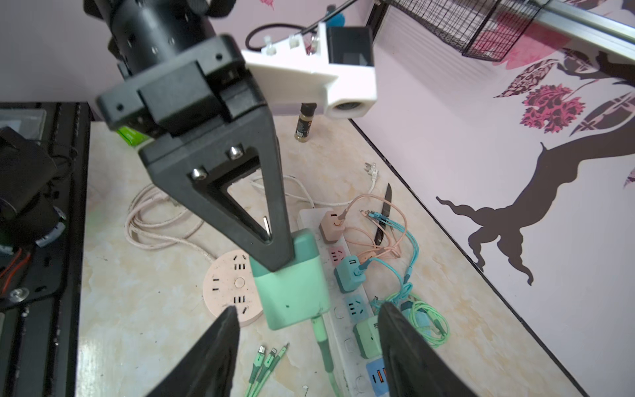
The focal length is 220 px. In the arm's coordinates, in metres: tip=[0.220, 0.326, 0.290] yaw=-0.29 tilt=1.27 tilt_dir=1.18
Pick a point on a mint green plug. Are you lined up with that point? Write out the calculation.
Mint green plug: at (292, 292)
Going straight down, the gripper lands at: (243, 393)
Offset right in the picture ≈ -0.002 m
Offset up in the picture ≈ 0.020 m
Picture right, in the arm's axes = (cos(yaw), sin(yaw)) = (cos(-0.29), sin(-0.29)) = (0.958, -0.286)
Picture up, in the arm's axes = (-sin(yaw), cos(yaw)) = (0.286, 0.958)
Move = offset right · picture right + offset up · picture up = -0.002 · (0.958, -0.286) + 0.020 · (0.286, 0.958) = (0.004, 0.020) m
New position = tip + move = (0.220, 0.326) + (0.004, 0.020) = (0.224, 0.346) m
Length of the move = √(0.004² + 0.020²) = 0.02040 m
Lined up (within 0.02 m)? 0.02040 ≥ 0.02, so no
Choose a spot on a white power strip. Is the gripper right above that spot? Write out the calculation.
White power strip: at (339, 310)
Going straight down, the gripper lands at: (243, 393)
Offset right in the picture ≈ 0.124 m
Offset up in the picture ≈ 0.093 m
Picture right, in the arm's axes = (cos(yaw), sin(yaw)) = (cos(-0.29), sin(-0.29)) = (0.958, -0.286)
Picture up, in the arm's axes = (-sin(yaw), cos(yaw)) = (0.286, 0.958)
Move = offset right · picture right + offset up · picture up = 0.124 · (0.958, -0.286) + 0.093 · (0.286, 0.958) = (0.145, 0.054) m
New position = tip + move = (0.220, 0.326) + (0.145, 0.054) = (0.365, 0.380) m
Length of the move = √(0.145² + 0.054²) = 0.155 m
Lined up (within 0.02 m)? 0.155 ≥ 0.02, so no
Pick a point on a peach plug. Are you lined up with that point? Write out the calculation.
Peach plug: at (332, 225)
Going straight down, the gripper lands at: (243, 393)
Offset right in the picture ≈ 0.101 m
Offset up in the picture ≈ 0.208 m
Picture right, in the arm's axes = (cos(yaw), sin(yaw)) = (cos(-0.29), sin(-0.29)) = (0.958, -0.286)
Picture up, in the arm's axes = (-sin(yaw), cos(yaw)) = (0.286, 0.958)
Move = offset right · picture right + offset up · picture up = 0.101 · (0.958, -0.286) + 0.208 · (0.286, 0.958) = (0.156, 0.170) m
New position = tip + move = (0.220, 0.326) + (0.156, 0.170) = (0.376, 0.496) m
Length of the move = √(0.156² + 0.170²) = 0.231 m
Lined up (within 0.02 m)? 0.231 ≥ 0.02, so no
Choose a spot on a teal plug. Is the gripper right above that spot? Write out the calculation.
Teal plug: at (349, 273)
Going straight down, the gripper lands at: (243, 393)
Offset right in the picture ≈ 0.125 m
Offset up in the picture ≈ 0.130 m
Picture right, in the arm's axes = (cos(yaw), sin(yaw)) = (cos(-0.29), sin(-0.29)) = (0.958, -0.286)
Picture up, in the arm's axes = (-sin(yaw), cos(yaw)) = (0.286, 0.958)
Move = offset right · picture right + offset up · picture up = 0.125 · (0.958, -0.286) + 0.130 · (0.286, 0.958) = (0.157, 0.089) m
New position = tip + move = (0.220, 0.326) + (0.157, 0.089) = (0.377, 0.415) m
Length of the move = √(0.157² + 0.089²) = 0.180 m
Lined up (within 0.02 m)? 0.180 ≥ 0.02, so no
